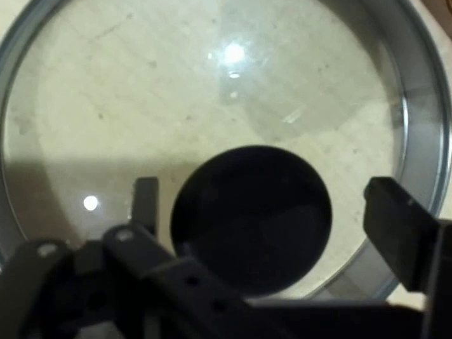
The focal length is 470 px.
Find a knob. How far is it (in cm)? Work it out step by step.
Location: (254, 217)
Edge pixels: (191, 176), (320, 256)
Size in pixels = √((320 − 191)² + (256 − 176)²) = 152 px
True size ≈ 5.2 cm
Depth = focal length × true size / size in pixels = 470 × 5.2 / 152 = 16.1 cm
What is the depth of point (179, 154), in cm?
23.4
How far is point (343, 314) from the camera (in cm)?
9.3
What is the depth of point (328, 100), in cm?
23.5
